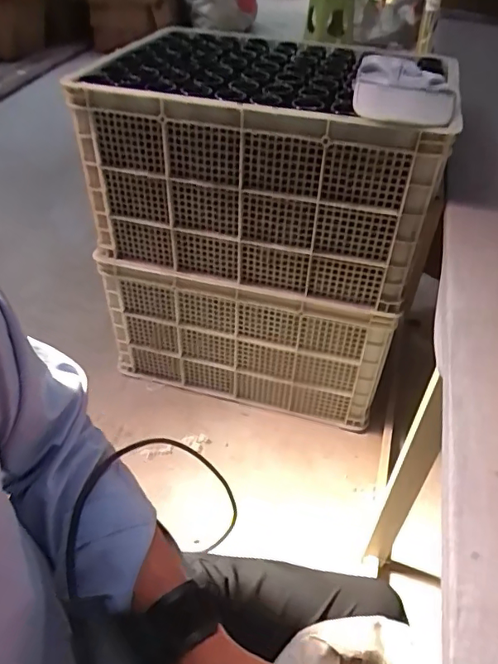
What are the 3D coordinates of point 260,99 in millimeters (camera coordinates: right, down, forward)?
(23, -452, 982)

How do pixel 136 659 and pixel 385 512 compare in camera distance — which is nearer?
pixel 136 659

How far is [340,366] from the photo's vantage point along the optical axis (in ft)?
4.23

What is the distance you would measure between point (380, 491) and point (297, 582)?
76.5 cm

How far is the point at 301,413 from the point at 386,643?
888 mm

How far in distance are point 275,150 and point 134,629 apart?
2.781 feet

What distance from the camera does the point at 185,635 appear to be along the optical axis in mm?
318

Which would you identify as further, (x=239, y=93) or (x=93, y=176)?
(x=93, y=176)

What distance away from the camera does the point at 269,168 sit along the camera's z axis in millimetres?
1014

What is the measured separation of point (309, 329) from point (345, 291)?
0.13 m

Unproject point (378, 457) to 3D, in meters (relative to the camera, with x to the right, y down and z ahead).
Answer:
(0.361, 0.350, 1.408)

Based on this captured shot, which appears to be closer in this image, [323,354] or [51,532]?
[51,532]

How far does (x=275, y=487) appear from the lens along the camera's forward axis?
1.33 m

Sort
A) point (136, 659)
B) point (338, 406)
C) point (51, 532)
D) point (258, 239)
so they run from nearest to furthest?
point (136, 659) < point (51, 532) < point (258, 239) < point (338, 406)

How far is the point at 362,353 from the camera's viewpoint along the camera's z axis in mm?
1239

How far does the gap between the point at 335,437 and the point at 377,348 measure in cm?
32.4

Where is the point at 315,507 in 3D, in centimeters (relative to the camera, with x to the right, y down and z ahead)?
(17.2, 45.1, 130.0)

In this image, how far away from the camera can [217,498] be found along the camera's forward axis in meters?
1.31

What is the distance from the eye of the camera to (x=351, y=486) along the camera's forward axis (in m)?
1.29

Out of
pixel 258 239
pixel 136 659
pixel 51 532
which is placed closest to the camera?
pixel 136 659

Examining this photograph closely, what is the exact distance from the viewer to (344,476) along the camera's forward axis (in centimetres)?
129.7

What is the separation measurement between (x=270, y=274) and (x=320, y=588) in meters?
0.72

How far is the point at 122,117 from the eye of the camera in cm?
103.0
